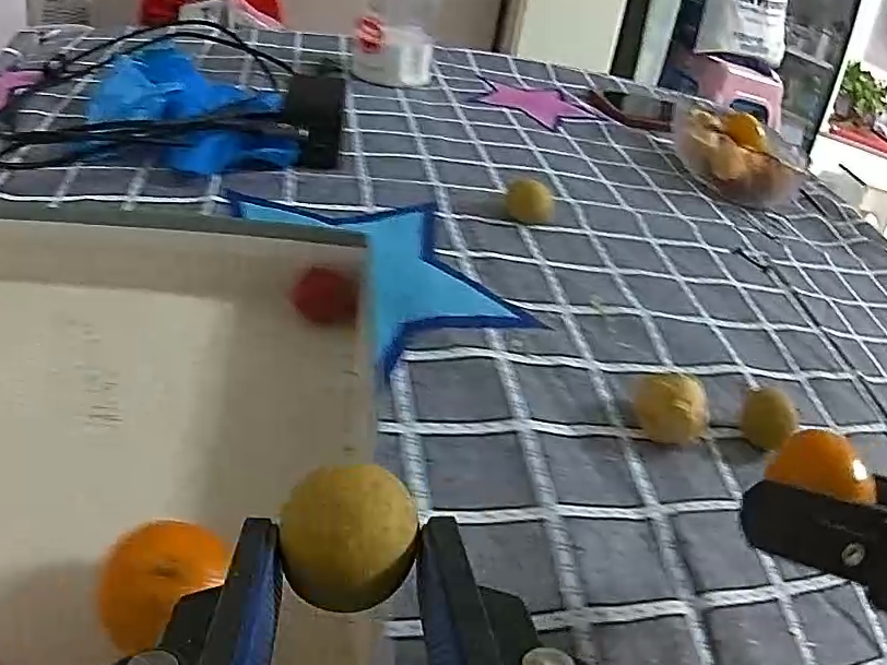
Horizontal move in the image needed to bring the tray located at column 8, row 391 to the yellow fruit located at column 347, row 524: right.
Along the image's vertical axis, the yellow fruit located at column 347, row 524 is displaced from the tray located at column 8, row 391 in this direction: down.
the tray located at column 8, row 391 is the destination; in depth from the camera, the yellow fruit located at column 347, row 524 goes farther
